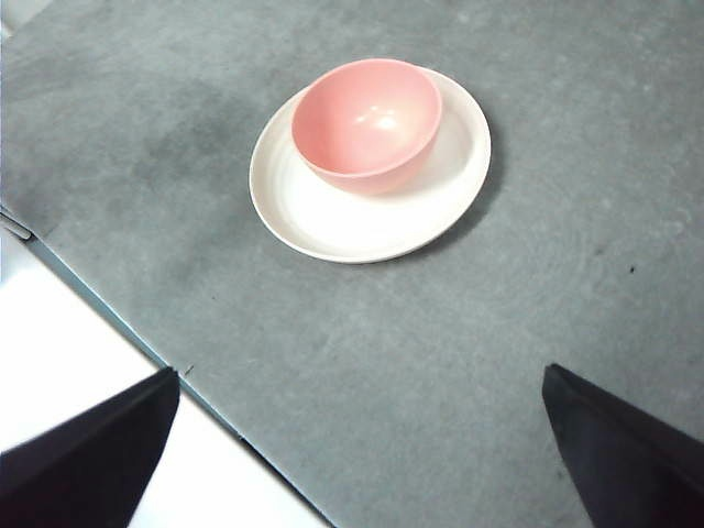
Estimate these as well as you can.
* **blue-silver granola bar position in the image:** no blue-silver granola bar visible
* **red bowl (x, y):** (x=369, y=123)
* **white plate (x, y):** (x=352, y=226)
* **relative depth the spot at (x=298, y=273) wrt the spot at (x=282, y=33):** -0.139 m
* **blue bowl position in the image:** no blue bowl in view
